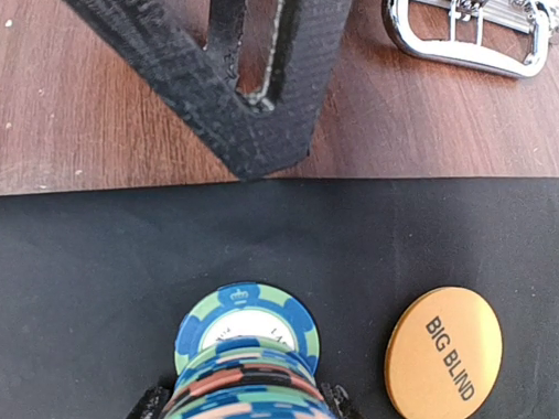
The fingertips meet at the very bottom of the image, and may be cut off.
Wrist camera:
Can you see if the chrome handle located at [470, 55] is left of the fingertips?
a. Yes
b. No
b
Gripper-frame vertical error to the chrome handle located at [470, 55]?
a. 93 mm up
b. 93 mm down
a
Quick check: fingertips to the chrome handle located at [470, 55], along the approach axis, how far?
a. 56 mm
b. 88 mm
b
